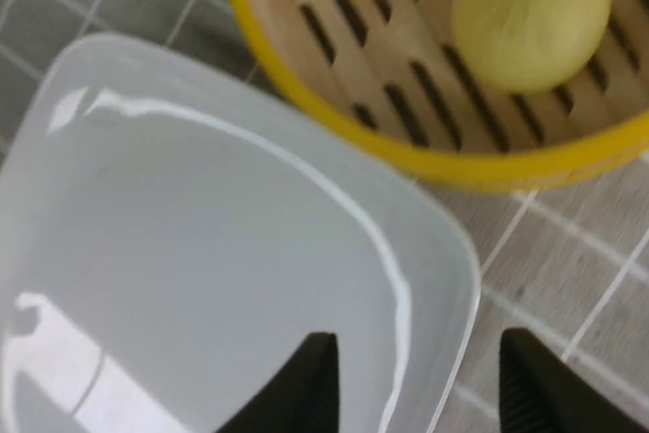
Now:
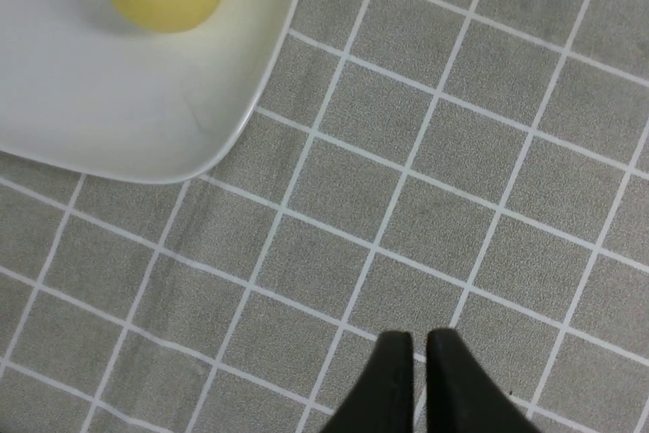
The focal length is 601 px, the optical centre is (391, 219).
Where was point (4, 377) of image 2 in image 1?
out of view
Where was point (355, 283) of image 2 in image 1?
out of view
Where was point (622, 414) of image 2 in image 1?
out of view
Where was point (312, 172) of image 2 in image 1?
out of view
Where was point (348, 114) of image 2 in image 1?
out of view
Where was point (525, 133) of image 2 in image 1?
out of view
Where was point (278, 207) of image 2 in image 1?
out of view
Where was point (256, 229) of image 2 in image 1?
out of view
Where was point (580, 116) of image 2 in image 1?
out of view
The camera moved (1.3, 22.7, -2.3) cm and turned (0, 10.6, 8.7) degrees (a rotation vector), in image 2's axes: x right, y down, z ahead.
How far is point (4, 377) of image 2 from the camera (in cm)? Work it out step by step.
In image 1: out of view, so can't triangulate
Depth by eye ≈ 29.8 cm
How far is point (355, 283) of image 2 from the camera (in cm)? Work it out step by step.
In image 1: out of view, so can't triangulate
Depth by eye ≈ 29.1 cm
